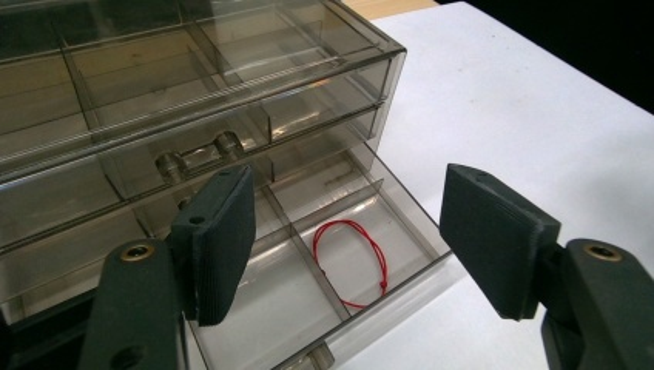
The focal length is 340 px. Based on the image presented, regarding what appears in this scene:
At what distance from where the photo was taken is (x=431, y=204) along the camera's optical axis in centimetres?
24.5

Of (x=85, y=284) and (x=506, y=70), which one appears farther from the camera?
(x=506, y=70)

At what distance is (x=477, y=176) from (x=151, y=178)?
12.6 centimetres

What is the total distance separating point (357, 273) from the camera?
20.6cm

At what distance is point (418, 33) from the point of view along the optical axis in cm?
39.7

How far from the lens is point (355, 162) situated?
0.26 m

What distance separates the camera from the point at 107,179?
0.13 m

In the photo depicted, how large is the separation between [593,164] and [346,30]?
249 mm

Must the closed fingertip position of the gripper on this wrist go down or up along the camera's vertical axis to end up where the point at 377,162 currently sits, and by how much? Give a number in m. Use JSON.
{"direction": "up", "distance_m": 0.023}

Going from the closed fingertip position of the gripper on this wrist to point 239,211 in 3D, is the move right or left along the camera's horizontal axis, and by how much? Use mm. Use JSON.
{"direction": "left", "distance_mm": 33}

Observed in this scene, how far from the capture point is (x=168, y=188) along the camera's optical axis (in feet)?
0.50

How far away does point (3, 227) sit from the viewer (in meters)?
0.12

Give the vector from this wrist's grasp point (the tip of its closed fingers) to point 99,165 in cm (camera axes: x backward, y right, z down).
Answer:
(-0.9, -9.4, -1.5)

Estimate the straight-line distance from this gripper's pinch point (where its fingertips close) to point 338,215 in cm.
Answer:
11.7

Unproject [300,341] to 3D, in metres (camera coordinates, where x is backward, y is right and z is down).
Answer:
(-0.180, -0.015, 0.084)

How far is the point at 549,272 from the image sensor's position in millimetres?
72

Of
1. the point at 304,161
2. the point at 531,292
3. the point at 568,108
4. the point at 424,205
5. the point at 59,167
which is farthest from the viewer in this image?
the point at 568,108

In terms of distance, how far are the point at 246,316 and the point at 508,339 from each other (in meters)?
0.15

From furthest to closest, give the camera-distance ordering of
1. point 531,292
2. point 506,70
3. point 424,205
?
point 506,70, point 424,205, point 531,292

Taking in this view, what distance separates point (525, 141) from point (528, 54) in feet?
0.53

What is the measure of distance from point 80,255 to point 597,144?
39.9 centimetres

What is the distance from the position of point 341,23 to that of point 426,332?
187mm

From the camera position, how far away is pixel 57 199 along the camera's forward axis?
0.12 meters

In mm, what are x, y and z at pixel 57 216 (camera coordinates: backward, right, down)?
(-129, -104, 12)

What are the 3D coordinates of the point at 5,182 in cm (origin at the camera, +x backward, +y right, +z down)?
(-10.7, -10.3, -0.1)

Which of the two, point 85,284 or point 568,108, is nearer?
point 85,284
